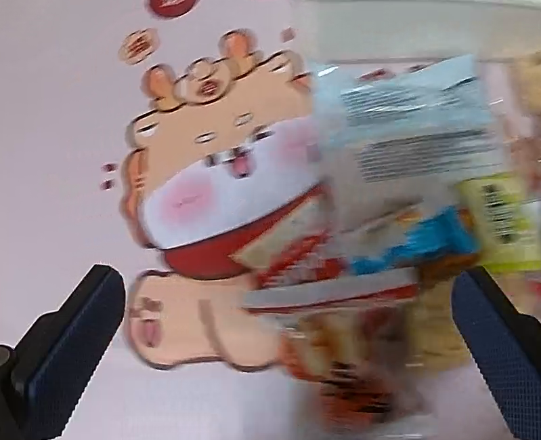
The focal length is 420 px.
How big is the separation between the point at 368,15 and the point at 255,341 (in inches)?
9.12

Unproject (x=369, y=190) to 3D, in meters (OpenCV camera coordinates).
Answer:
(0.063, -0.018, 0.262)

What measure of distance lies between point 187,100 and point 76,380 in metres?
0.270

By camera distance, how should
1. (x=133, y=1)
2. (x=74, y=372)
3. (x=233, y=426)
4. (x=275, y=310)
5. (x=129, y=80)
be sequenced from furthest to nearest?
1. (x=133, y=1)
2. (x=129, y=80)
3. (x=233, y=426)
4. (x=275, y=310)
5. (x=74, y=372)

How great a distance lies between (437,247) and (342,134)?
0.100 m

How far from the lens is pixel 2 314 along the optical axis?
0.901ft

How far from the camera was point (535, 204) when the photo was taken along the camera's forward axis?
0.257 meters

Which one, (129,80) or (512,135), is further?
(129,80)

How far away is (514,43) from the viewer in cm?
28.3

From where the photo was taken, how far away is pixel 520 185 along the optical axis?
250 millimetres

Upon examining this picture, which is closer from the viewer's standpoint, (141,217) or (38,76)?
(141,217)

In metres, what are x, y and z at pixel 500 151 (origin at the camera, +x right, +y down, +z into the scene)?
(0.165, -0.044, 0.264)

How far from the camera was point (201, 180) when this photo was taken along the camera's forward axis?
0.298m

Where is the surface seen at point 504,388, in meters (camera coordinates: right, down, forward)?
(0.052, 0.040, 0.079)

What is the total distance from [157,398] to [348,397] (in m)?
0.126

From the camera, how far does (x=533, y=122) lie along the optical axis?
29.8 centimetres

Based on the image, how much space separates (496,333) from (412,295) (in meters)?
0.140

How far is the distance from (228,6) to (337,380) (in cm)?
32.3

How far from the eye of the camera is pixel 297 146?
30.3 cm

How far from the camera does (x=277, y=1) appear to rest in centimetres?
34.7

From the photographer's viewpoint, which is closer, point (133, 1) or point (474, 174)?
point (474, 174)

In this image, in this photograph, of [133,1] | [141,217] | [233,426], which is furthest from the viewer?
[133,1]

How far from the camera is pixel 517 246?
0.226 metres
